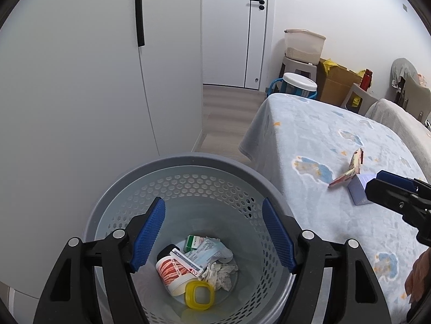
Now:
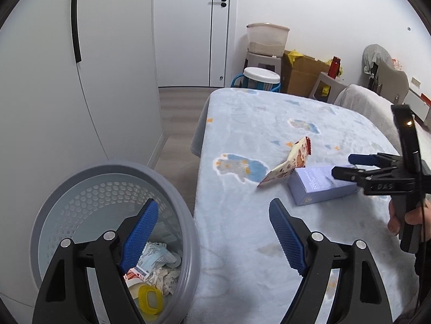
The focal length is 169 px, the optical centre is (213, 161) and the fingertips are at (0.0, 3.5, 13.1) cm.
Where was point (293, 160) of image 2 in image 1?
[356, 167]
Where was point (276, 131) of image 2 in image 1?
[332, 140]
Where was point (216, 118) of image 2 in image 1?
[282, 122]
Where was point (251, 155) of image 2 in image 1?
[319, 159]
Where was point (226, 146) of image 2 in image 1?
[299, 149]
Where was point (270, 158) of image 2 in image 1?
[333, 164]
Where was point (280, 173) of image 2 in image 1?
[348, 177]
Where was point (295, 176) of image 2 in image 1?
[356, 181]
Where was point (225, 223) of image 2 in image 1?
[311, 216]
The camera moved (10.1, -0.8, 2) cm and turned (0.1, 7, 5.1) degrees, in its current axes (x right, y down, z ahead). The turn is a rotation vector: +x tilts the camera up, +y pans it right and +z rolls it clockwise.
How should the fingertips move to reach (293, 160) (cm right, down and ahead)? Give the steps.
In image 1: (356, 167)
Lens distortion: too large to triangulate
Estimated depth ≈ 21.1 cm
Right of the camera ≈ 10.9 cm
Down from the camera ≈ -0.1 cm
From the fingertips = (right, down, depth) − fingertips = (10.9, -0.1, 21.1) − (0.0, 3.5, 13.1) = (10.9, -3.6, 8.0) cm
Between the fingers? no
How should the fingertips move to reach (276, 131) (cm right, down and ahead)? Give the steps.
In image 1: (332, 140)
Lens distortion: too large to triangulate
Estimated depth ≈ 33.8 cm
Right of the camera ≈ 13.4 cm
Down from the camera ≈ -6.4 cm
From the fingertips = (right, down, depth) − fingertips = (13.4, -6.4, 33.8) − (0.0, 3.5, 13.1) = (13.4, -9.9, 20.7) cm
Between the fingers? no
